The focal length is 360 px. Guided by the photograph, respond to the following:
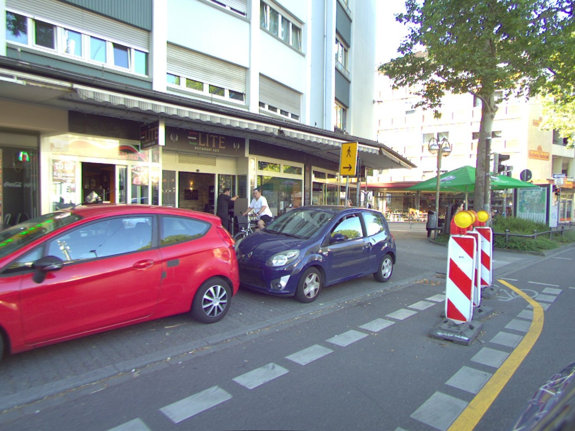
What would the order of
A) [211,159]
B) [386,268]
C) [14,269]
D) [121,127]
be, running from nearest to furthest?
[14,269] → [386,268] → [121,127] → [211,159]

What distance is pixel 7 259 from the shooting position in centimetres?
297

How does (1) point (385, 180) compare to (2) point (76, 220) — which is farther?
(1) point (385, 180)

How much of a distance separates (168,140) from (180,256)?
268 inches

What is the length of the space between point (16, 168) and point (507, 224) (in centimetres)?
1599

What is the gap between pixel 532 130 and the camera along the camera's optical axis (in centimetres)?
3147

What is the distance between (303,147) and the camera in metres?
14.5

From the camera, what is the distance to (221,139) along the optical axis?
1127 cm

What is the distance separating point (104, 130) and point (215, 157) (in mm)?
3877

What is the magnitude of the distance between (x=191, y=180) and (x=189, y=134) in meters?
7.42

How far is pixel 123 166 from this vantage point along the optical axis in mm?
9208

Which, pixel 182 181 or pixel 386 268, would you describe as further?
pixel 182 181

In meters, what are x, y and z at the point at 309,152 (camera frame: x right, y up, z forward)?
(0.91, 2.60, 15.31)

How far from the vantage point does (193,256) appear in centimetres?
426

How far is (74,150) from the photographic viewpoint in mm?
8307

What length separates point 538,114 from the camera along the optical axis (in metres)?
31.9

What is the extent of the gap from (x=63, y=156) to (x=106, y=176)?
23.5 feet

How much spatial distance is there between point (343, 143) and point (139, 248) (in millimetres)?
7548

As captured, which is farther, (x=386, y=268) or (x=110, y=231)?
(x=386, y=268)

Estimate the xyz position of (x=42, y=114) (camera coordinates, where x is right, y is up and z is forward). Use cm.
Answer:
(-559, 224, 779)

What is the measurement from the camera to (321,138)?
11.4 meters

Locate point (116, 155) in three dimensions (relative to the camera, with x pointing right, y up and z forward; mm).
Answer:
(-4451, 1493, 8988)

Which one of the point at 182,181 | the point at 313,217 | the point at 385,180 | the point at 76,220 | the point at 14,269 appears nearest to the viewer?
the point at 14,269
